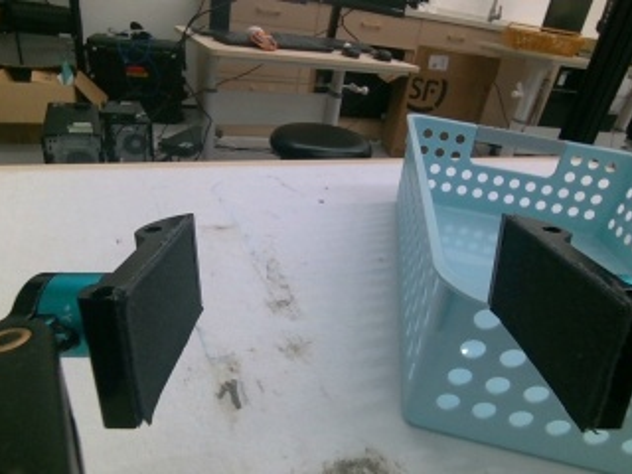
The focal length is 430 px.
### What's nearer the camera in this picture, point column 435, row 399 or point column 245, row 255?
point column 435, row 399

### what is distance of point column 597, row 78 to the camera
1382mm

### Tell me the distance from the viewpoint to point column 2, row 279.
243mm

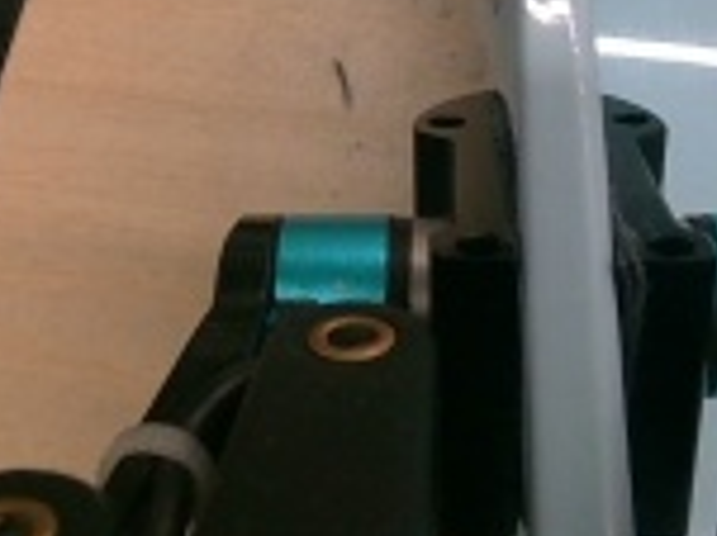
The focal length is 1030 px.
### What's nearer the camera in this picture, point column 467, row 215 or point column 87, row 310?
point column 467, row 215

### what is distance of point column 548, row 486 to the camera
78mm

### Tell me the distance from the viewpoint to point column 292, row 263.
91mm

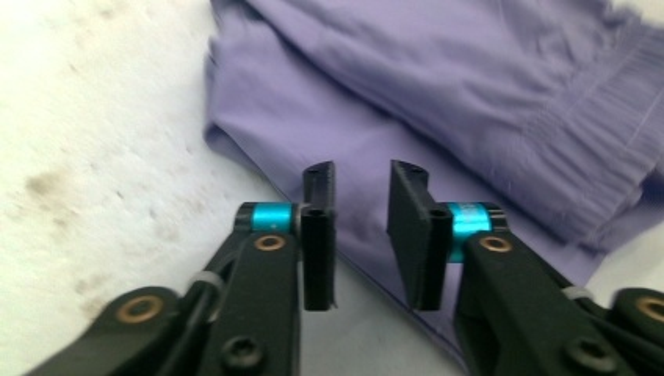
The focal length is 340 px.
### What's nearer the camera in this picture, point column 379, row 86 or point column 121, row 318?
point column 121, row 318

### what is distance of point column 220, row 127 to the camera
123mm

### Tell me the distance from the viewpoint to point column 8, row 187.
113mm

